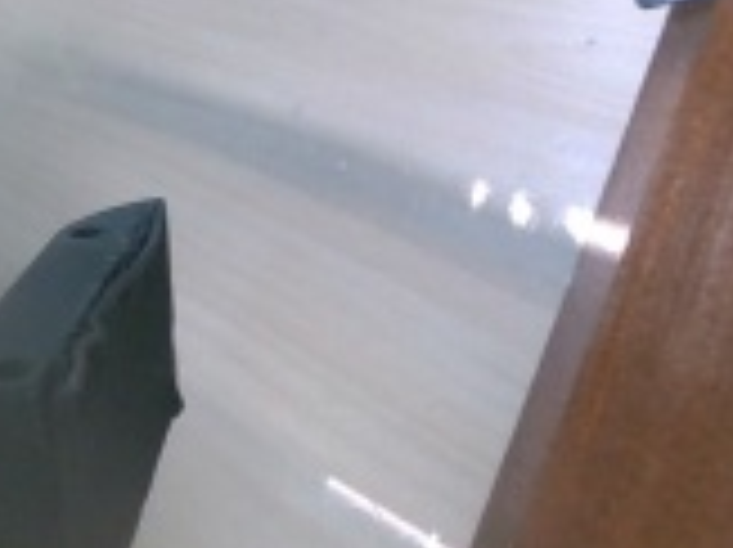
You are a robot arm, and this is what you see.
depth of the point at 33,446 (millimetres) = 70
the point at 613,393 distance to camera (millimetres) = 75
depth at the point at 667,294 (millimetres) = 74
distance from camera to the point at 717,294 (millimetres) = 72
